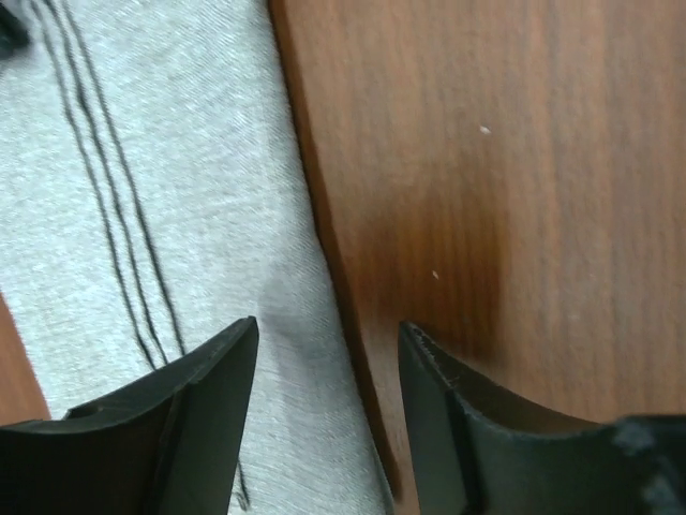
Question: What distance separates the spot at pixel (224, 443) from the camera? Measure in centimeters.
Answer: 10.9

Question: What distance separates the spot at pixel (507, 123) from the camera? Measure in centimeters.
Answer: 12.6

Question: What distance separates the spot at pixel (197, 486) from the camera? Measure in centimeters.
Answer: 8.9

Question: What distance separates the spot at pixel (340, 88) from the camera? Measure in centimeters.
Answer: 13.8

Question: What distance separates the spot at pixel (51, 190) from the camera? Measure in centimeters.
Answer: 17.5

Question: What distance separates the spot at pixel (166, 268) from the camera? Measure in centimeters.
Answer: 16.8

